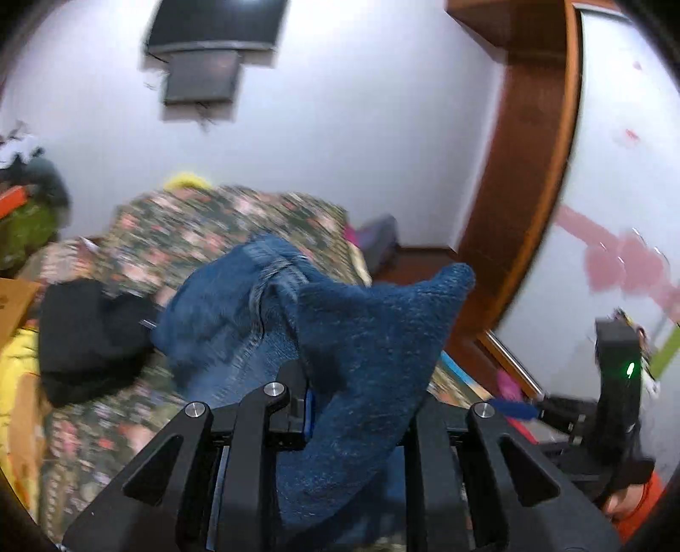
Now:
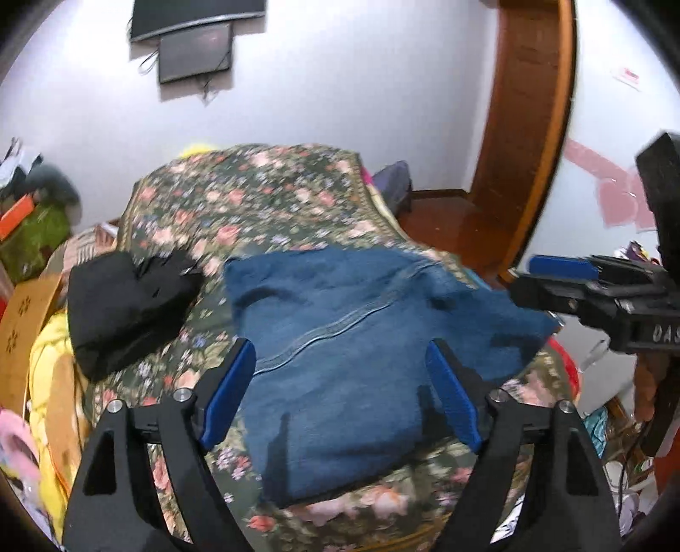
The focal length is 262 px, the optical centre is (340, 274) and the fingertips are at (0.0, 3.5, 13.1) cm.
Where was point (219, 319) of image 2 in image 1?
[173, 381]
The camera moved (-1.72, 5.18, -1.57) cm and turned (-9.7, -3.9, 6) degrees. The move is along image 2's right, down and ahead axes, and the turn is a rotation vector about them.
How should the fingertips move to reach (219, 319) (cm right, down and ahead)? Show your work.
Match in image 1: (173, 381)
Lens distortion: too large to triangulate
Estimated depth ≈ 33.0 cm
Right of the camera ≈ -16.8 cm
Down from the camera ≈ 6.3 cm
From the fingertips = (right, down, depth) − fingertips = (-16.8, 6.3, 33.0) − (0.0, 3.5, 13.1) = (-16.8, 2.8, 19.9) cm
Would the fingertips close on that exact spot? no
